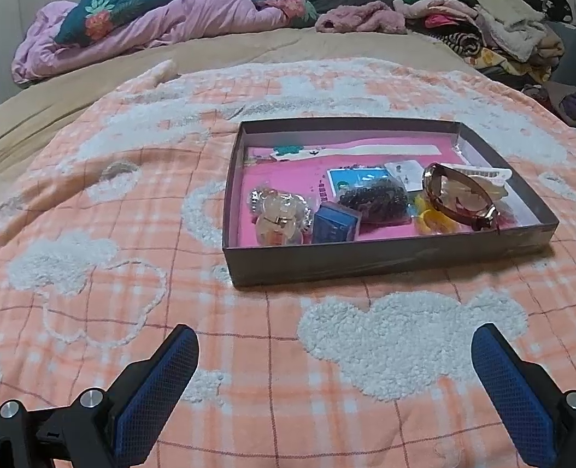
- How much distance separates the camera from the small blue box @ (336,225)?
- 24.1 centimetres
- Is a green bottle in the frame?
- nope
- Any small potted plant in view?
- nope
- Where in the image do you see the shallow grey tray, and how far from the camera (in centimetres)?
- (388,261), 24.9 centimetres
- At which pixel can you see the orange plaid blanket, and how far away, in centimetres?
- (279,381), 20.0 centimetres
